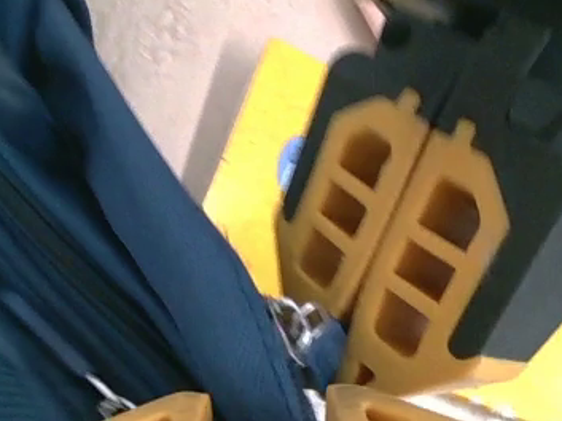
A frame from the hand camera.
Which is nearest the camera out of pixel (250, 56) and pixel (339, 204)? pixel (339, 204)
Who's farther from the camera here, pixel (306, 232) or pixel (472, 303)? pixel (306, 232)
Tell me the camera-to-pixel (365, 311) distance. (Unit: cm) 12.1 centimetres
